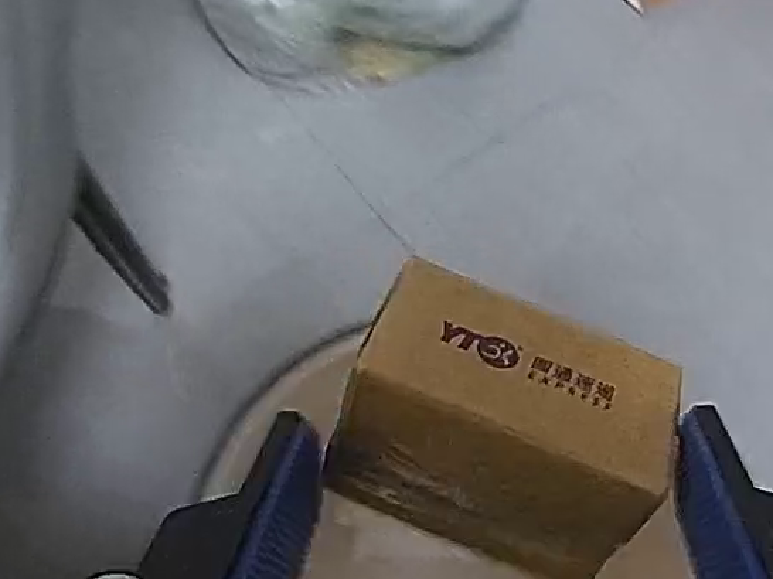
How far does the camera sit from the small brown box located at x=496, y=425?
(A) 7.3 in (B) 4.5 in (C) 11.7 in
B
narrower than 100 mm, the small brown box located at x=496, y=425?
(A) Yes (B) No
A
